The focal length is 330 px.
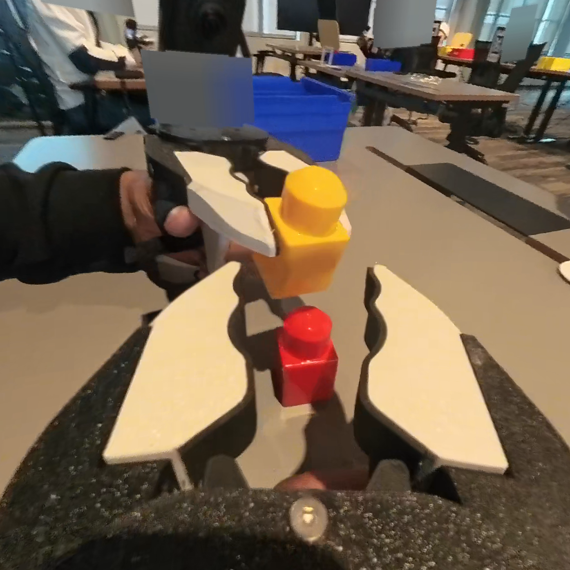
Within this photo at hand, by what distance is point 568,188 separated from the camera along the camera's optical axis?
2712mm

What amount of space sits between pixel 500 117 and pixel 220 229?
322.5 centimetres

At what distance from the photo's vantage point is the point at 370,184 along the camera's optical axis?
0.492 metres

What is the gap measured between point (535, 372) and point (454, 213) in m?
0.258

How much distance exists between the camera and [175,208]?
0.177 metres

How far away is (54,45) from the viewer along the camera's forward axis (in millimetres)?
1635

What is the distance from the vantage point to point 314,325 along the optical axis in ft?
0.577

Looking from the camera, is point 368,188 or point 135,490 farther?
point 368,188

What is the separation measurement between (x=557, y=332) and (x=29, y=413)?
0.370 meters

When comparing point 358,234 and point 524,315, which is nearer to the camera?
point 524,315

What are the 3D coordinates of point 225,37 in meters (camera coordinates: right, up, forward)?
(-0.034, 0.149, 0.201)

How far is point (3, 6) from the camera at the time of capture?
199.3 cm

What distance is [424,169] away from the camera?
55.7cm

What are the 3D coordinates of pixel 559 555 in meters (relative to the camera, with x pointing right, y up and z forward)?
(0.041, -0.040, 0.045)

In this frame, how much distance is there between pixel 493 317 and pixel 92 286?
336 mm

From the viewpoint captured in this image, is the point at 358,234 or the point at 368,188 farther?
the point at 368,188

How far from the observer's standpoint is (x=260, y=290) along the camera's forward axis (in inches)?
11.33
